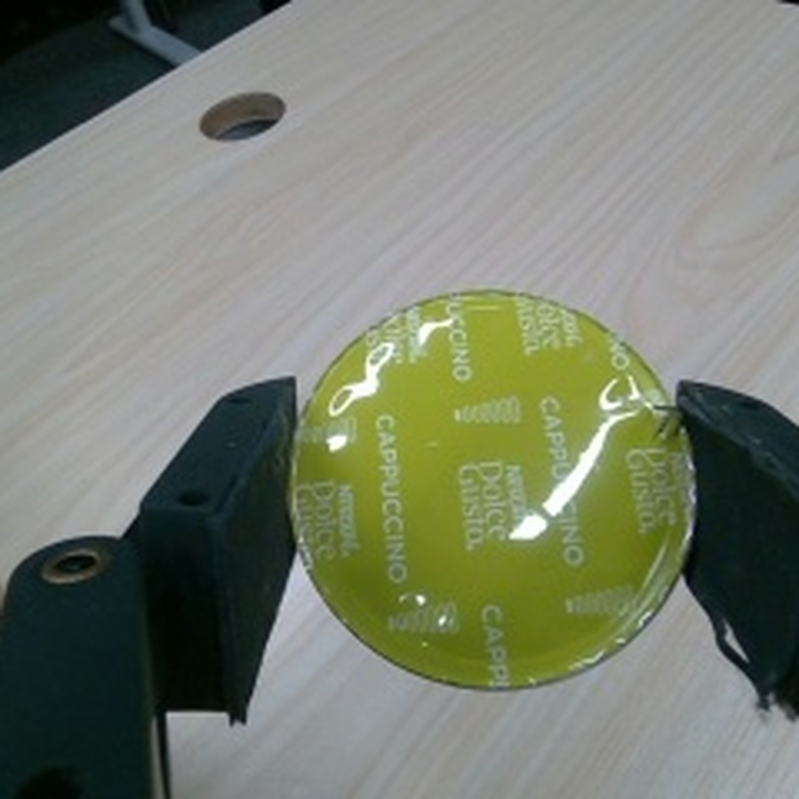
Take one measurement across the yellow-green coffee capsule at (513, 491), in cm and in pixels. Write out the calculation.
Real span: about 4.9 cm
Endpoints: (291, 491), (690, 491)
Span in pixels = 690 - 291 = 399 px
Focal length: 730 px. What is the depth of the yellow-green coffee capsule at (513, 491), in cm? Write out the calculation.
Depth = focal length * real span / span in pixels = 730 * 4.9 / 399 = 9.0 cm
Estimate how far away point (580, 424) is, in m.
0.089
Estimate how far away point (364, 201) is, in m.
0.347
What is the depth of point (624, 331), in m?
0.278
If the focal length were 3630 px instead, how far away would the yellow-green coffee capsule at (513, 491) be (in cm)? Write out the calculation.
Depth = focal length * real span / span in pixels = 3630 * 4.9 / 399 = 44.6 cm
